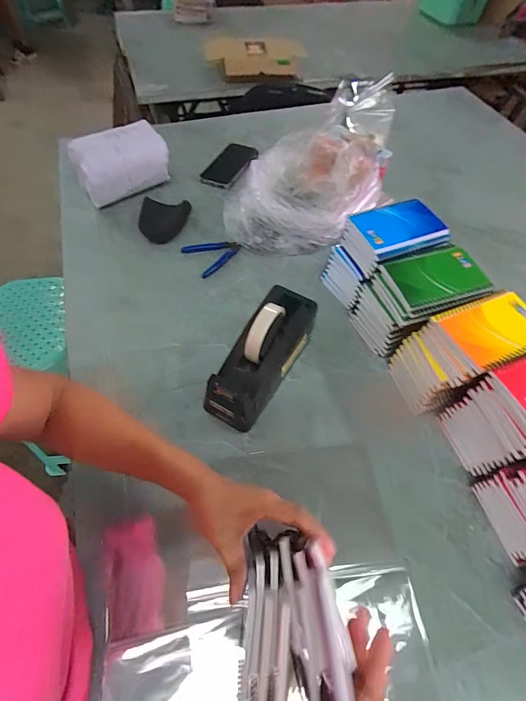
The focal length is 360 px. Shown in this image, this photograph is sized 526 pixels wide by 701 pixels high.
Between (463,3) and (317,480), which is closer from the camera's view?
(317,480)

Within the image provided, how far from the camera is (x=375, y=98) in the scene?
94.3cm

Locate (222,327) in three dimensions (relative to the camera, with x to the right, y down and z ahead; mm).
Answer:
(-70, -40, 634)

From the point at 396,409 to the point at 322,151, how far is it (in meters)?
0.562

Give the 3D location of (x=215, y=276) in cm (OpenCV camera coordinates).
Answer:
(-9.1, -14.1, 69.7)

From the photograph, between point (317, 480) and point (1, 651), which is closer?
point (1, 651)

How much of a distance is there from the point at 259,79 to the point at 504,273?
1.281 m

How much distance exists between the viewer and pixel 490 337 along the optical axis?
1.489ft

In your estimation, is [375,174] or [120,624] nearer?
[120,624]

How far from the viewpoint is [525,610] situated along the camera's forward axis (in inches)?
16.22

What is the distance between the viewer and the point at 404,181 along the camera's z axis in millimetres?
946

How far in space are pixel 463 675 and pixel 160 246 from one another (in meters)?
0.784

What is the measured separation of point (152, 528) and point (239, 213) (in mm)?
565

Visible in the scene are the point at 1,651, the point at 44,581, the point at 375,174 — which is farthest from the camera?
the point at 375,174

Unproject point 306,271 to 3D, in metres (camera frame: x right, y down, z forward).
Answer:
(0.083, -0.152, 0.701)

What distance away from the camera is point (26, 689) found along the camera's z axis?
24.3cm

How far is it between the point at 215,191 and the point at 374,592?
2.752ft

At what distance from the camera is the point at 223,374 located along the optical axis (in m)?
0.492

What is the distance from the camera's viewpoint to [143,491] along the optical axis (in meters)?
0.477

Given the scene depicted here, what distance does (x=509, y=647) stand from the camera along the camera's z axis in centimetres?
39.6

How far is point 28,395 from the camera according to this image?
0.360 metres

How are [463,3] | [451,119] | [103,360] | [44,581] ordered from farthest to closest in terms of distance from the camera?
[463,3], [451,119], [103,360], [44,581]

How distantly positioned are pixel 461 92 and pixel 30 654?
5.133 ft
